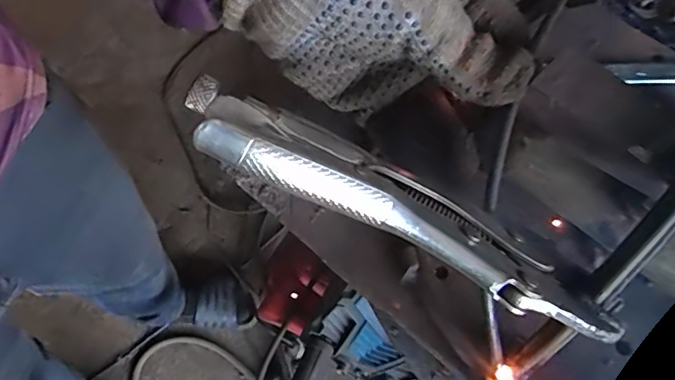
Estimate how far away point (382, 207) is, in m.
0.169
